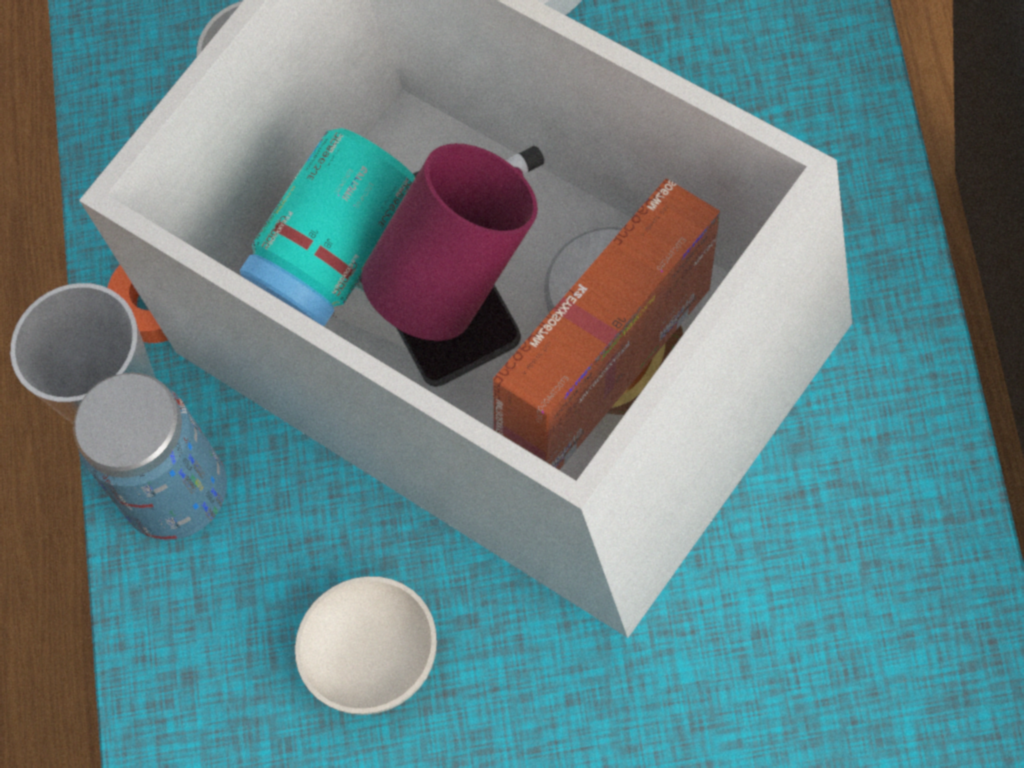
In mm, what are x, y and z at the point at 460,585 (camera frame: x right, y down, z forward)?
(-33, 130, 1715)

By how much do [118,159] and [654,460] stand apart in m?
0.382

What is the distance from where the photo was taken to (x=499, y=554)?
1713mm

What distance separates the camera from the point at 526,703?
1674 millimetres

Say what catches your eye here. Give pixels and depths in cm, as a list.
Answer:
- mug [444,250]: 158.9 cm
- jar [149,456]: 165.4 cm

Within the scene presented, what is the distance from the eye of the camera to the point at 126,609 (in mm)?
1745

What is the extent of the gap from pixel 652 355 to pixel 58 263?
123.9cm

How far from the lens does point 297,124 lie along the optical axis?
177.5 cm

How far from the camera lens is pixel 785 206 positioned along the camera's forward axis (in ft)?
5.064

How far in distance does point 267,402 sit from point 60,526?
910 millimetres

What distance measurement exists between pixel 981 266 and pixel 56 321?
1.091 meters

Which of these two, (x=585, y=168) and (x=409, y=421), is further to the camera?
(x=585, y=168)

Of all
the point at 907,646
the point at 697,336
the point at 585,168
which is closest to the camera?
the point at 697,336

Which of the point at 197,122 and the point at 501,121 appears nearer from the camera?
the point at 197,122

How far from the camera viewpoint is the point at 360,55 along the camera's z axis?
1799mm

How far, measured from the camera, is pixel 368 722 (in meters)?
1.686

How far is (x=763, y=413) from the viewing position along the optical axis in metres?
1.684

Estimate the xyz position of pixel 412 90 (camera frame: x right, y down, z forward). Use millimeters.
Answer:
(-70, -206, 1865)
